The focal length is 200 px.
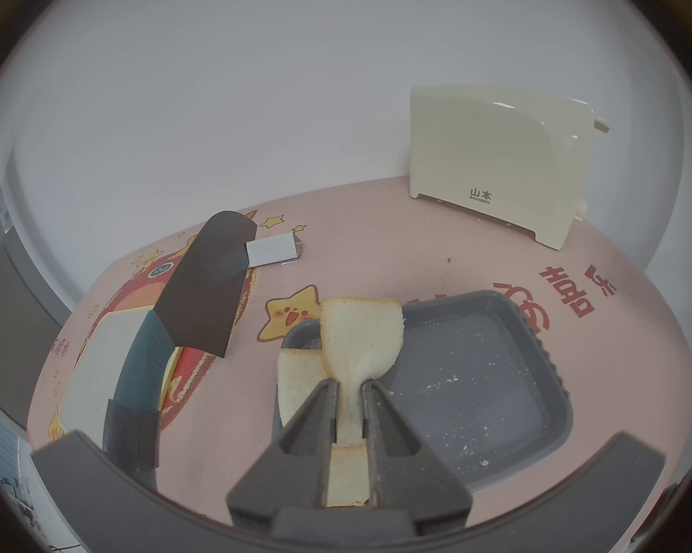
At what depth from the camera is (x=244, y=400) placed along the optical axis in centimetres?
10.6

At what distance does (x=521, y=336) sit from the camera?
0.10 meters

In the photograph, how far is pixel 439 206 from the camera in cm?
27.7

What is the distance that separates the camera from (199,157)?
305 mm

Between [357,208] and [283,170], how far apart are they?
0.592 feet

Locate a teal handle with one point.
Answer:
(142, 365)

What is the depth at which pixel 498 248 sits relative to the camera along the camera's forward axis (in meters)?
0.18

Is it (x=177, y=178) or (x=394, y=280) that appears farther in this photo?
(x=177, y=178)

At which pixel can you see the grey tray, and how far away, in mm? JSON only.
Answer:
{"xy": [511, 347], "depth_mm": 102}

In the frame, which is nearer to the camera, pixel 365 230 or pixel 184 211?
pixel 365 230

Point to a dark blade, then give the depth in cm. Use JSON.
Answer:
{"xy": [205, 287], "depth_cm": 13.3}

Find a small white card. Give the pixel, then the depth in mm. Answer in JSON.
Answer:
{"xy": [271, 252], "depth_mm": 203}

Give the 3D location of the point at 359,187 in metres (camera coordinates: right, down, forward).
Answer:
(0.028, -0.180, 0.381)

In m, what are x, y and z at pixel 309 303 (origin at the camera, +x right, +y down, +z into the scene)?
(-0.031, 0.023, 0.164)

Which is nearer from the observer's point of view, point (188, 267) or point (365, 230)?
point (188, 267)

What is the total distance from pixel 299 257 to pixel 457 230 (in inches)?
7.52

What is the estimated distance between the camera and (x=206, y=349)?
0.12 metres

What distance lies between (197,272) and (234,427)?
0.11m

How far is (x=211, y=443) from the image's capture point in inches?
3.25

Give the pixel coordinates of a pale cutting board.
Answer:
(92, 378)

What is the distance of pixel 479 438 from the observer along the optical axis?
7.0 centimetres

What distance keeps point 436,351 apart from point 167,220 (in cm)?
59.1
